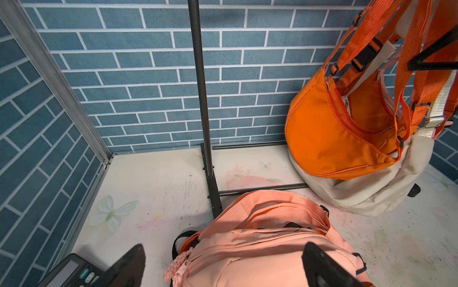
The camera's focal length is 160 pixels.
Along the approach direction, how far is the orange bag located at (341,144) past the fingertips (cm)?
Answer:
The along-axis distance from the fingertips to the orange bag located at (341,144) works out to 31.1 cm.
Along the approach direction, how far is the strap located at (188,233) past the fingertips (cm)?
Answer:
The along-axis distance from the fingertips to the strap located at (188,233) works out to 19.9 cm.
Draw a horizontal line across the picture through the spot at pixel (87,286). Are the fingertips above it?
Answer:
Yes.
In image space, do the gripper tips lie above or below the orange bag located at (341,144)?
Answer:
The gripper tips appear below the orange bag located at (341,144) in the image.
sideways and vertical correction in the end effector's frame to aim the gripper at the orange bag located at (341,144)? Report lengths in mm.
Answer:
To line the gripper up with the orange bag located at (341,144) in its own frame, it should move 298 mm to the right and 76 mm down.
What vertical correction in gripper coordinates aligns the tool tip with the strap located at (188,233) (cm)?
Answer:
The up/down offset of the strap located at (188,233) from the tool axis, in the gripper's own frame, is 24.4 cm down.
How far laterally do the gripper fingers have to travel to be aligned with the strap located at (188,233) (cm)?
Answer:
The lateral shift required before the jaws line up with the strap located at (188,233) is 8.4 cm to the left.
